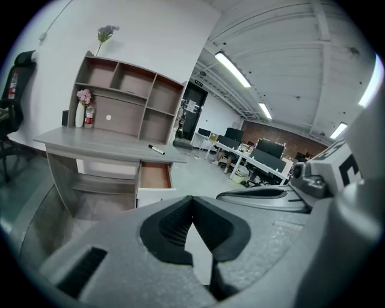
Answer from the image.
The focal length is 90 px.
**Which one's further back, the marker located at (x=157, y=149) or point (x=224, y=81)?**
Point (x=224, y=81)

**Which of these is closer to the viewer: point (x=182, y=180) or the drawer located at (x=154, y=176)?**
The drawer located at (x=154, y=176)

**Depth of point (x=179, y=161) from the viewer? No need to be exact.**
57 cm

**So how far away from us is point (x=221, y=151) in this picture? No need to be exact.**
310 cm

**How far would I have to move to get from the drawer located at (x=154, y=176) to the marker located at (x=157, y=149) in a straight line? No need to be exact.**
18 cm

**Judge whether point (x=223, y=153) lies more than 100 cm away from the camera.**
Yes

